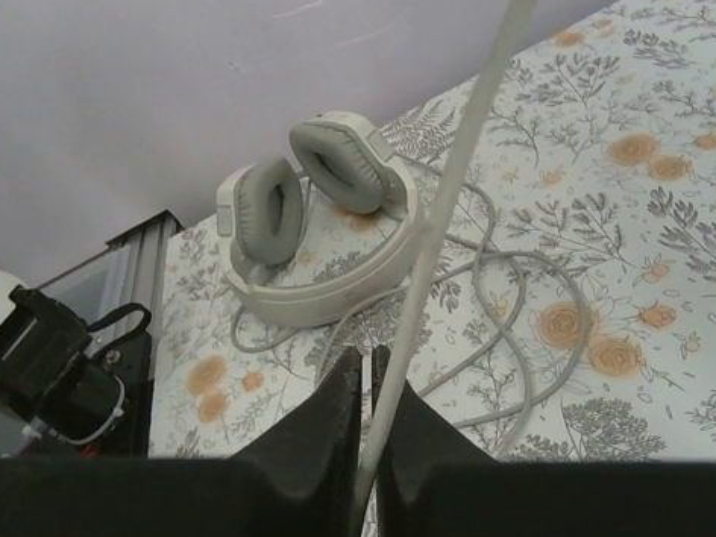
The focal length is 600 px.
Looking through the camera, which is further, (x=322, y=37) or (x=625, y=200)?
(x=322, y=37)

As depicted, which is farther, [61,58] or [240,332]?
[61,58]

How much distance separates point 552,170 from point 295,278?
25.0 centimetres

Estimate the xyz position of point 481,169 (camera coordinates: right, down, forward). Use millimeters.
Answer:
(115, -92, 552)

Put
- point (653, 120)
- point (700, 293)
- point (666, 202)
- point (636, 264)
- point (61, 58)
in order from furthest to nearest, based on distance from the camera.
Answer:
point (61, 58) → point (653, 120) → point (666, 202) → point (636, 264) → point (700, 293)

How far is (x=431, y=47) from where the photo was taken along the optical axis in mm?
696

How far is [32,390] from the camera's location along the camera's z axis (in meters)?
0.435

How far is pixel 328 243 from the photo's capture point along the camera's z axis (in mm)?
577

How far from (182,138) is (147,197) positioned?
3.70 inches

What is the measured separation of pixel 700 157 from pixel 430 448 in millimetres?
453

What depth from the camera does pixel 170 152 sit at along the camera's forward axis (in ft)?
2.359

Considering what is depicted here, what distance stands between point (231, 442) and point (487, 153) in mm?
345

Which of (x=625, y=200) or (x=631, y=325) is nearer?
(x=631, y=325)

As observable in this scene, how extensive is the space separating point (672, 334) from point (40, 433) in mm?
542

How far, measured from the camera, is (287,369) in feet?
1.573

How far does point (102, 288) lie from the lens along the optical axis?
0.718m

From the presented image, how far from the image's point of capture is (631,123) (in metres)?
0.506

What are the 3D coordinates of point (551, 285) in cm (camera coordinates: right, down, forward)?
(13.8, 1.3, 42.1)

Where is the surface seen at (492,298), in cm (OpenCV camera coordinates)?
(9.9, 2.2, 43.8)

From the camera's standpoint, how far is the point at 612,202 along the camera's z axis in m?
0.451

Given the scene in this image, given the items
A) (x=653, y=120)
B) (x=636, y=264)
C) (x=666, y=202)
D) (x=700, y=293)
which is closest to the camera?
(x=700, y=293)

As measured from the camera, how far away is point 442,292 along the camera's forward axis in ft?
1.523

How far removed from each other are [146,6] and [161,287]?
0.961 ft
